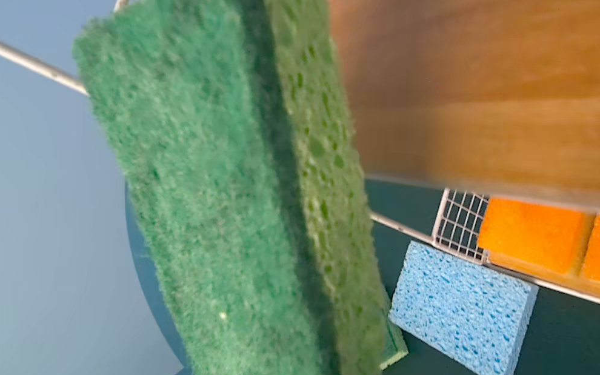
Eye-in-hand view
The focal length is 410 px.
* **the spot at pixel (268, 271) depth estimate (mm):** 77
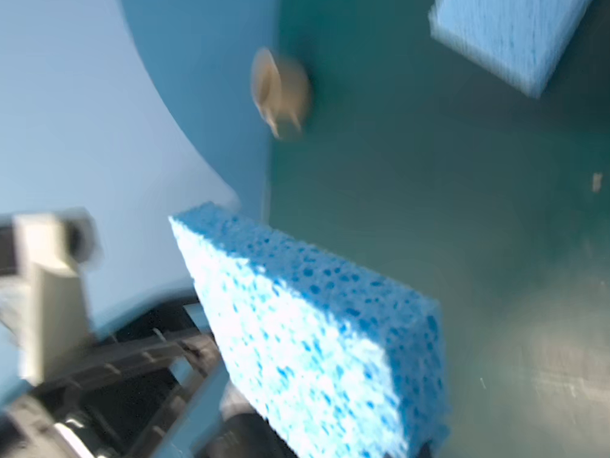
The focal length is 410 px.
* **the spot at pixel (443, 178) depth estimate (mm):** 349
